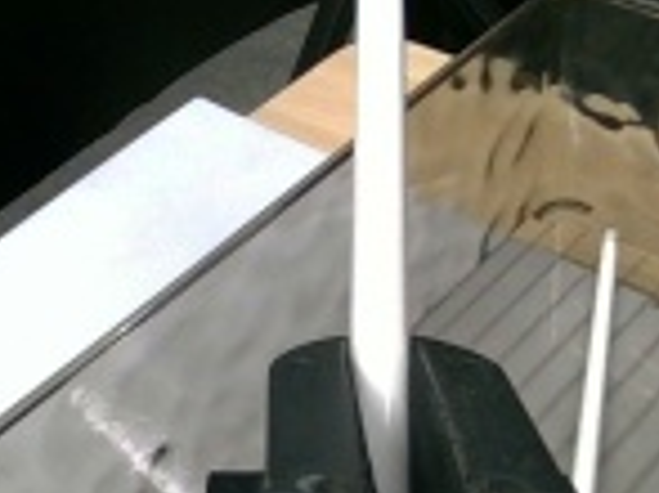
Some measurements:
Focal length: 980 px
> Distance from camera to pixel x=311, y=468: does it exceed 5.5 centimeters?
yes
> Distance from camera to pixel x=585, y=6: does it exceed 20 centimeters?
yes
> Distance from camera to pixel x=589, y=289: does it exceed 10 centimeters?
yes
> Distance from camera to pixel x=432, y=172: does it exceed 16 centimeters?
yes
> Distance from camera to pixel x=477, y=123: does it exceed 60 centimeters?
no
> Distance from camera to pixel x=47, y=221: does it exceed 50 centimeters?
no
